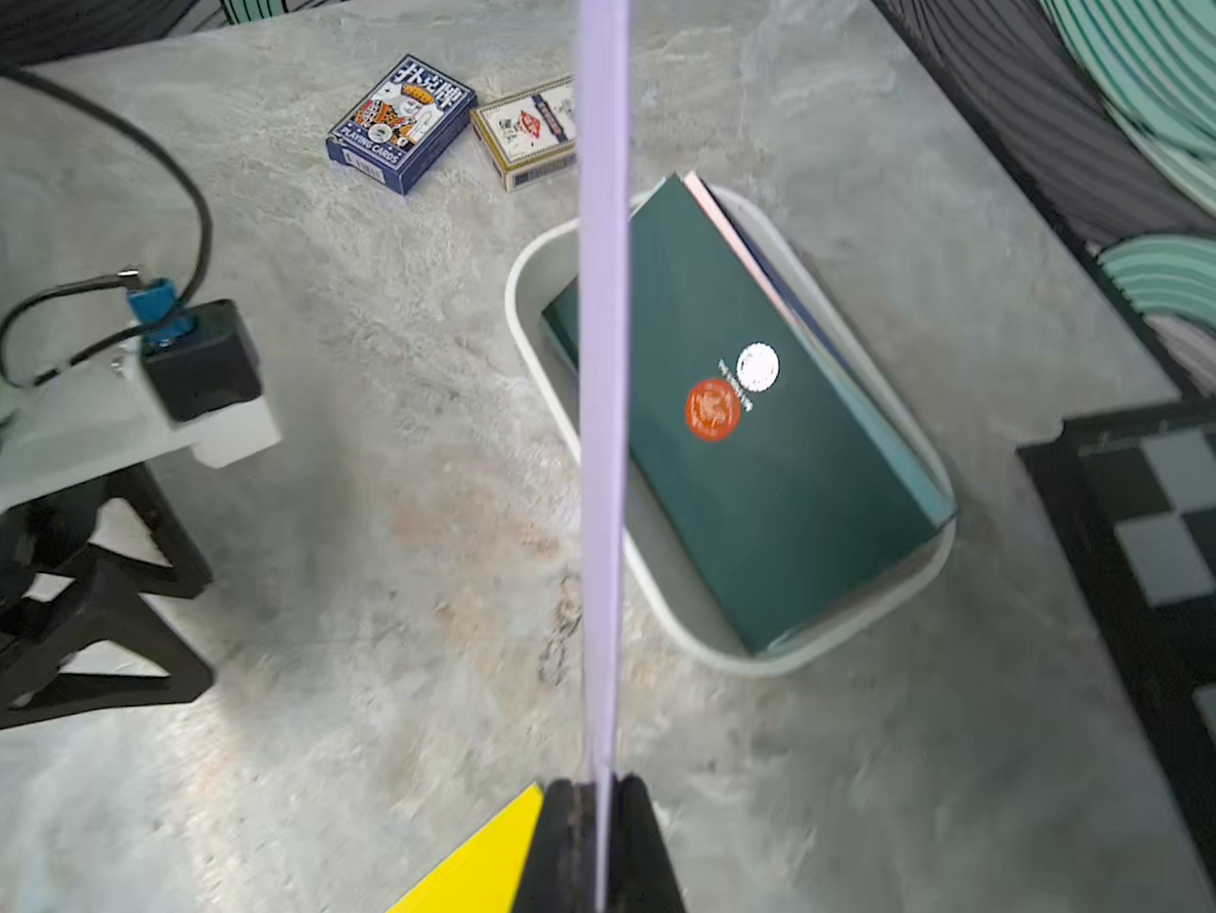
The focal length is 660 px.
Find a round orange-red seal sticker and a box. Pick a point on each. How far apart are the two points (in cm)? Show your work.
Round orange-red seal sticker: pixel (713, 408), depth ≈ 34.8 cm
Box: pixel (394, 132), depth ≈ 45.6 cm
Difference across the image ≈ 27.2 cm
Depth difference = 45.6 - 34.8 = 10.8 cm
Straight-line distance = √(difference across the image² + depth difference²) = √(27.2² + 10.8²) = 29.3 cm
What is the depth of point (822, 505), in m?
0.320
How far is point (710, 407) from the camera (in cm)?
34.9
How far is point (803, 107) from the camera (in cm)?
49.7
